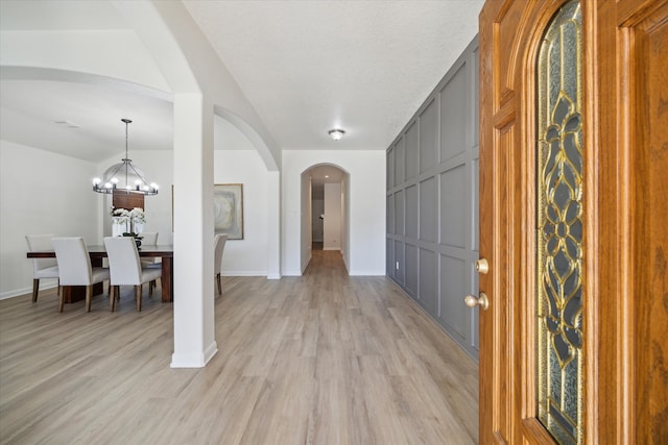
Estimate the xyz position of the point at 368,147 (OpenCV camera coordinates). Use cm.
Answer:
(67, -145, 538)

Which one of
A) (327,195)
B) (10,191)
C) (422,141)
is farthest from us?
(327,195)

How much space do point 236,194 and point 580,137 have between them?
5.74 metres

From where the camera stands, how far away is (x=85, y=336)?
8.84ft

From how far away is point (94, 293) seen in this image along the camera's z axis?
13.3ft

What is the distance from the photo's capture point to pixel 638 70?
0.51 m

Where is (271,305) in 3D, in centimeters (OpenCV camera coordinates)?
(-81, 109, 366)

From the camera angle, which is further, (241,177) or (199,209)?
(241,177)

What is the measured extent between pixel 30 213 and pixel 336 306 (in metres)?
5.09

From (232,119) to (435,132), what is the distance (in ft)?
7.08

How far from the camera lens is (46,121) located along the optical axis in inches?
158

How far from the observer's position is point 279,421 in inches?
60.5

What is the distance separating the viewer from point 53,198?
4.82 meters

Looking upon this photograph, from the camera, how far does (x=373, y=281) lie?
5055 mm

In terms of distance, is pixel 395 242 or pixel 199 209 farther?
pixel 395 242

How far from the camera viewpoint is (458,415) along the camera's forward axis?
1573mm

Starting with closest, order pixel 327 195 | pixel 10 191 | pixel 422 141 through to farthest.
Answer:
pixel 422 141 → pixel 10 191 → pixel 327 195

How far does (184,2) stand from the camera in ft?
6.02

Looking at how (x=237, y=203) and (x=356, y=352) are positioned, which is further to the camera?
(x=237, y=203)

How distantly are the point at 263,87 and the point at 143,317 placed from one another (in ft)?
9.64

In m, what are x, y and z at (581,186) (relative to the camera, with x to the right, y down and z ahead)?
(0.58, -0.09, 0.66)

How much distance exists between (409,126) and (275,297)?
3106mm

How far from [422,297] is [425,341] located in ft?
3.02
